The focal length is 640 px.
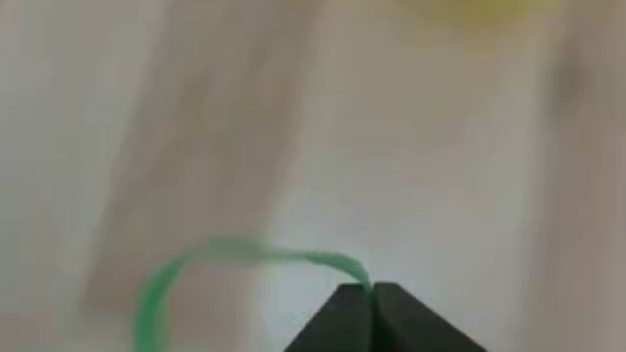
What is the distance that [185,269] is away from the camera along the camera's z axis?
17.6cm

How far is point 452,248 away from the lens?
7.96 inches

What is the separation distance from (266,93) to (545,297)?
0.365 ft

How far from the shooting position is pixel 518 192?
213 millimetres

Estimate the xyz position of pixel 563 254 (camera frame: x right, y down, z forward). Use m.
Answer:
(0.083, 0.026, 0.214)

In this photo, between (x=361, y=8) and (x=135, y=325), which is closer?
(x=135, y=325)

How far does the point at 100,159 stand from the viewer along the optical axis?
0.175 meters

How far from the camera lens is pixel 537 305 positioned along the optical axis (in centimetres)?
20.8

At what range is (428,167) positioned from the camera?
0.205m

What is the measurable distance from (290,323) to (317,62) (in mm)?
79

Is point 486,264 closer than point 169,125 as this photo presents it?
No

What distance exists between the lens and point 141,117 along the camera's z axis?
0.181 meters

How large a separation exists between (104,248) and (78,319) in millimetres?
20

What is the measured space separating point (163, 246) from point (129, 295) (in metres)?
0.016

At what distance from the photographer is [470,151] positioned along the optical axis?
8.30 inches

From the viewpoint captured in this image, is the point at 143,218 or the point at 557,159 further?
the point at 557,159

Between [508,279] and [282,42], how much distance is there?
103mm

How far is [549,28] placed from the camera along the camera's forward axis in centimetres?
23.0

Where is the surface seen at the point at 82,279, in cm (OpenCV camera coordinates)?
(-6.1, 2.7, 16.8)

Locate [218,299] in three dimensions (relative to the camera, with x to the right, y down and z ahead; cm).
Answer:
(-2.6, 3.4, 17.7)

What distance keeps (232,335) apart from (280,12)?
97mm
